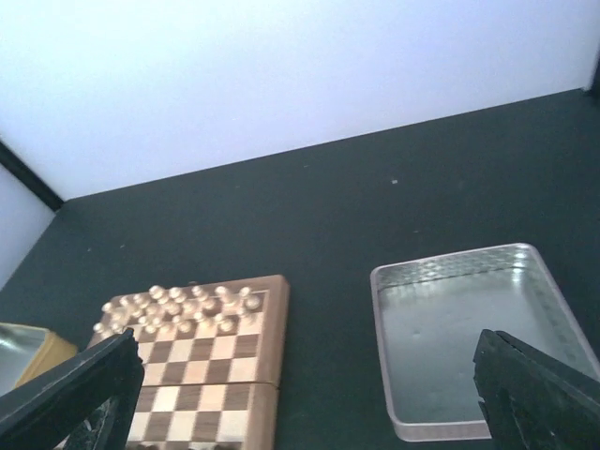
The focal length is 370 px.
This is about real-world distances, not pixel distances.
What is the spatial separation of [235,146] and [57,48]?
0.364 metres

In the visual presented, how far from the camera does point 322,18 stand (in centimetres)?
58.4

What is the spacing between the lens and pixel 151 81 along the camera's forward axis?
69.1 centimetres

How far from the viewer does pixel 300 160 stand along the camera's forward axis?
711mm

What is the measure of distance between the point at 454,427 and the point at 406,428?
40mm

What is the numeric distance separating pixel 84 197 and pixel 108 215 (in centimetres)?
15.7

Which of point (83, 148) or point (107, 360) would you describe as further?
point (83, 148)

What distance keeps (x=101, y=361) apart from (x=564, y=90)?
0.798m

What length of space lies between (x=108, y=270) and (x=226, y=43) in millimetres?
456

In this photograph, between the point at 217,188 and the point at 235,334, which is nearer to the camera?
the point at 235,334

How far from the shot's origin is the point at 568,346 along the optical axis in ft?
1.094

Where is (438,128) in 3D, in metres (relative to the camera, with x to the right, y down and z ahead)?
(0.251, -0.172, 0.646)

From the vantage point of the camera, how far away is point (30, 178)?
0.896 metres

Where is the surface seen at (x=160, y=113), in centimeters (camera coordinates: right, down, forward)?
(-27.6, -22.9, 74.5)

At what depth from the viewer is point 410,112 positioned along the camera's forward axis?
0.691 m

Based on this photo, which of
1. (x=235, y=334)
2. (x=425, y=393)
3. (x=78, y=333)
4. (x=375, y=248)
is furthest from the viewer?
(x=78, y=333)

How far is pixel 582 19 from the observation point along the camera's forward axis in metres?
0.552

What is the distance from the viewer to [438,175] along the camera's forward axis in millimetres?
567

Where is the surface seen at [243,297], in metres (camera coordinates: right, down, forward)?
(-0.067, 0.090, 0.464)

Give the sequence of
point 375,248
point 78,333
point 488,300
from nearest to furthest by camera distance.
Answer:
point 488,300
point 375,248
point 78,333

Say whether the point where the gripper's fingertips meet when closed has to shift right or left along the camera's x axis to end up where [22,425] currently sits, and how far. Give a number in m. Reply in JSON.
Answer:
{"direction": "left", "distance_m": 0.046}

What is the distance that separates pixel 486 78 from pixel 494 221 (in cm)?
30.2

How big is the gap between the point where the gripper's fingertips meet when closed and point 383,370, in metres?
0.297

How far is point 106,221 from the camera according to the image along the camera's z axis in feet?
2.591

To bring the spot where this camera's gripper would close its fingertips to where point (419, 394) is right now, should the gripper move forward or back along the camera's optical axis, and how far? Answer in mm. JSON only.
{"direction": "forward", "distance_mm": 269}

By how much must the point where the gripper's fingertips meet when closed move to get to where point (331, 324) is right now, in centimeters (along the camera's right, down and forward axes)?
(4.1, 8.8, 35.6)
